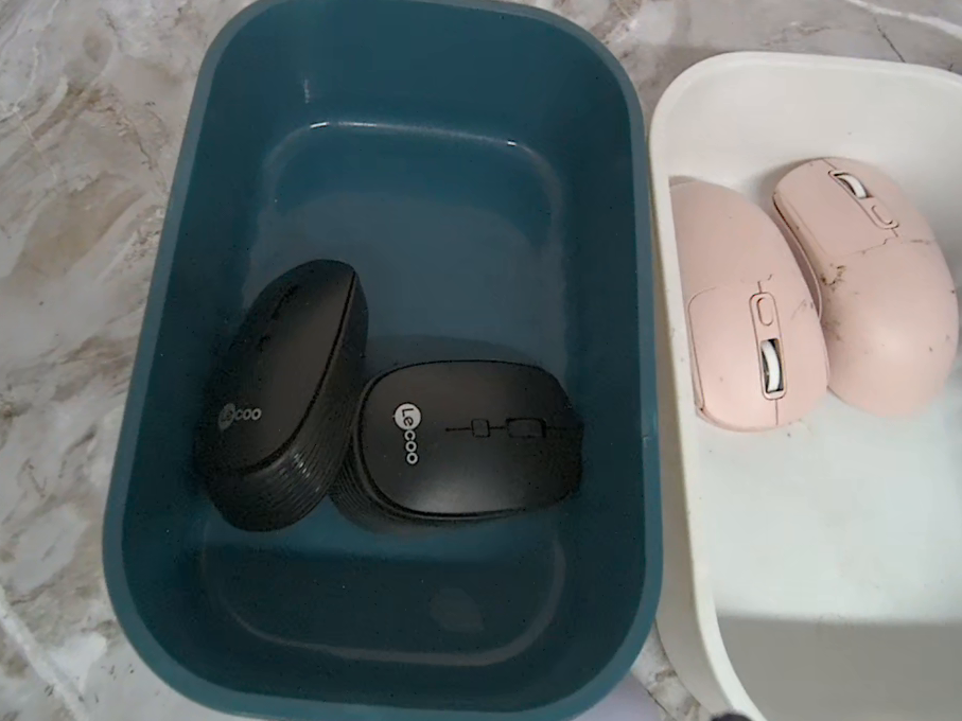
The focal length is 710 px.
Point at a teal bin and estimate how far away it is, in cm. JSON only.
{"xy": [363, 27], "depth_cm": 28.3}
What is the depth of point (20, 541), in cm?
26.1
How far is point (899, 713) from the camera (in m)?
0.262
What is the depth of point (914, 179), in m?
0.313
